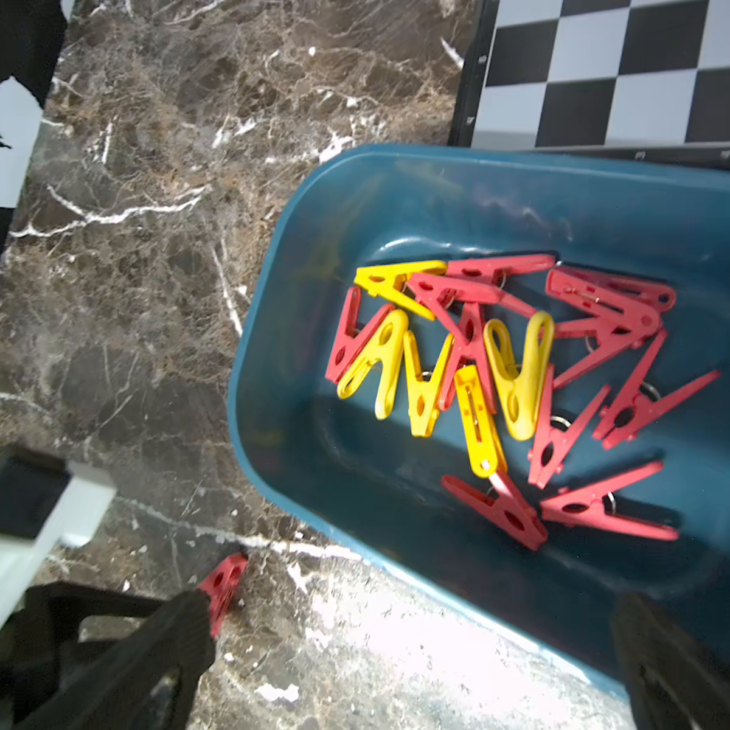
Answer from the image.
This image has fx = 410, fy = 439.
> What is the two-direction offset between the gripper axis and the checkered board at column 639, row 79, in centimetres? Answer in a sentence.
You'd move 10.4 cm right and 11.7 cm up.
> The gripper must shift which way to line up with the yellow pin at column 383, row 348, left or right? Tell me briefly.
From what I can see, left.
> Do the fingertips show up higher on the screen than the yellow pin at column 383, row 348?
No.
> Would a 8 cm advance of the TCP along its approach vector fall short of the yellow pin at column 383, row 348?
yes
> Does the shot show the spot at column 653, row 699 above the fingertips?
No.
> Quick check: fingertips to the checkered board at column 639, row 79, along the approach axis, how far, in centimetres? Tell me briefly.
16.2 cm forward.
